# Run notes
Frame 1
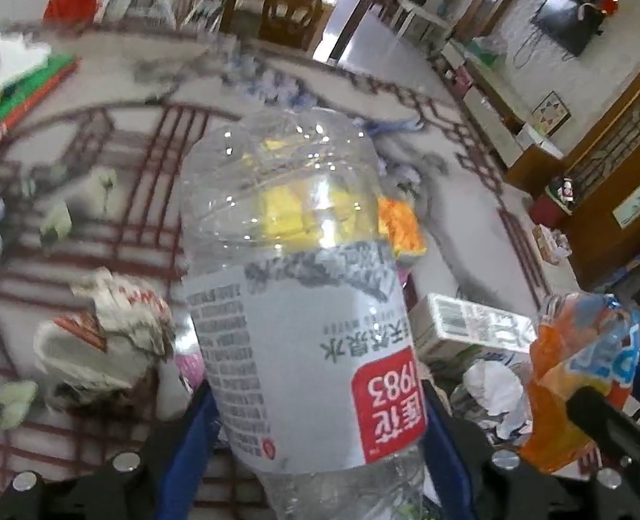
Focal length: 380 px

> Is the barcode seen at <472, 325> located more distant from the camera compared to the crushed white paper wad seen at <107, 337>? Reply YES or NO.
YES.
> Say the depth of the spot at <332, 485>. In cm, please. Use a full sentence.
The z-distance from the camera to the spot at <332, 485> is 8.0 cm.
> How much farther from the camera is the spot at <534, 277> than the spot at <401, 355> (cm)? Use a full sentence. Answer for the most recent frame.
The distance from the camera to the spot at <534, 277> exceeds that to the spot at <401, 355> by 33.1 cm.
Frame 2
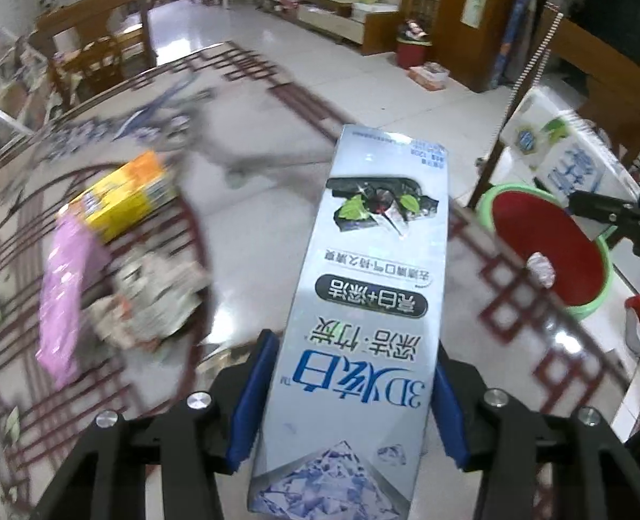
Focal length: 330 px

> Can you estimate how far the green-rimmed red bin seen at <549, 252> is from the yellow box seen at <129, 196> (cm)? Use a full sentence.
The yellow box seen at <129, 196> and the green-rimmed red bin seen at <549, 252> sit about 65.2 cm from each other.
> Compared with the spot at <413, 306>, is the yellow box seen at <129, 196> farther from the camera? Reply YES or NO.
YES.
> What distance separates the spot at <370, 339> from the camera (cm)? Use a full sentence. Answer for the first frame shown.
The camera sees the spot at <370, 339> at a depth of 8.0 cm.
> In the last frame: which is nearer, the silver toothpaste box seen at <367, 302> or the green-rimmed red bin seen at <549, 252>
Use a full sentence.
Of the silver toothpaste box seen at <367, 302> and the green-rimmed red bin seen at <549, 252>, the lower depth value goes to the silver toothpaste box.
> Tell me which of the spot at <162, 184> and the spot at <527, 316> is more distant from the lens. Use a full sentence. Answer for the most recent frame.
Ranking the spot at <162, 184> and the spot at <527, 316> by depth, the farther comes out as the spot at <162, 184>.
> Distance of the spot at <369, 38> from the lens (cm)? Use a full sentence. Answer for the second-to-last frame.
The camera sees the spot at <369, 38> at a depth of 325.0 cm.
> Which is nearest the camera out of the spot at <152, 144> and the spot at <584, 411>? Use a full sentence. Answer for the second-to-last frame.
Between the spot at <152, 144> and the spot at <584, 411>, the one more in the foreground is the spot at <584, 411>.
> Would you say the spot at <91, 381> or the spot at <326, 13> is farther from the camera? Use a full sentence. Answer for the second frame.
When the spot at <91, 381> and the spot at <326, 13> are compared by camera distance, the farther is the spot at <326, 13>.
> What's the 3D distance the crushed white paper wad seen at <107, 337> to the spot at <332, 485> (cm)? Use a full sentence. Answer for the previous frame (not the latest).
The distance of the crushed white paper wad seen at <107, 337> from the spot at <332, 485> is about 12.4 cm.
